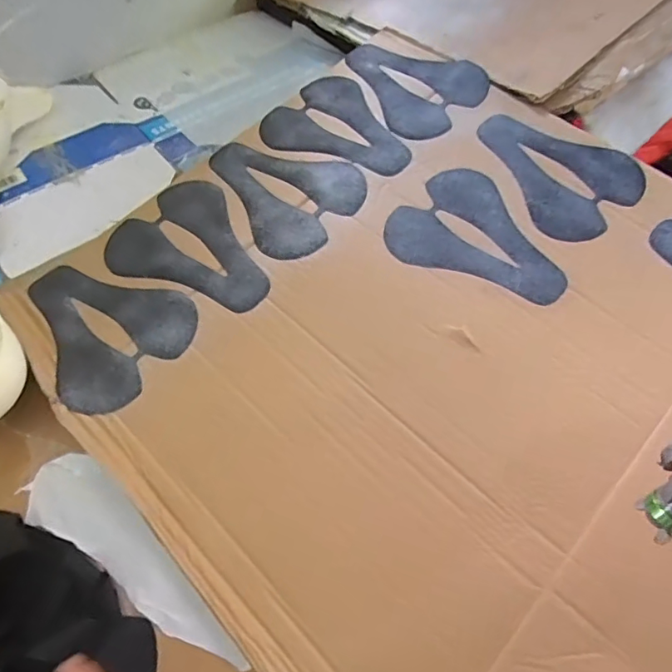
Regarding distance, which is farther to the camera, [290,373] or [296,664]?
[290,373]

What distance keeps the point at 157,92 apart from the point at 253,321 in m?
0.614

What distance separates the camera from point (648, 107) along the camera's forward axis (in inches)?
34.14

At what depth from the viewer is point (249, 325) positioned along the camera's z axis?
2.071 ft

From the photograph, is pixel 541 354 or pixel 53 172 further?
pixel 53 172

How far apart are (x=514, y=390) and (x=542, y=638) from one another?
25.2 centimetres

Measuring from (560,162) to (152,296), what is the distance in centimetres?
61.3

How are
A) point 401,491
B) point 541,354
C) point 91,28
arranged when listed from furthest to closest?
point 91,28 > point 541,354 > point 401,491

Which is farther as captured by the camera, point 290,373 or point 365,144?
point 365,144

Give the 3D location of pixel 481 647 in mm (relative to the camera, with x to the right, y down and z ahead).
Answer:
(138, 296, 467)

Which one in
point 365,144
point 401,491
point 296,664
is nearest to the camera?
point 296,664

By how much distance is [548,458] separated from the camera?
54.5cm

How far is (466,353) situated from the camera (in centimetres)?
60.3

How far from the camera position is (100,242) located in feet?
2.332

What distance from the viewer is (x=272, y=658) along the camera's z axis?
1.488 feet

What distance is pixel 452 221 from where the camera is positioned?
68.4 centimetres

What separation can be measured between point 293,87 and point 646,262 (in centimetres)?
68.0

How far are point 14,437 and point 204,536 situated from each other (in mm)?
282

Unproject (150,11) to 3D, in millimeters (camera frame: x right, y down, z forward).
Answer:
(-371, -649, 981)

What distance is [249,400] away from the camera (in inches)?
23.18

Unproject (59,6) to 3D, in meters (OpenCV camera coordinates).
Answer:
(-0.518, -0.617, 0.919)

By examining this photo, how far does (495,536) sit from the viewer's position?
0.511m

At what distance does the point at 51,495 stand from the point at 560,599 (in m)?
0.544
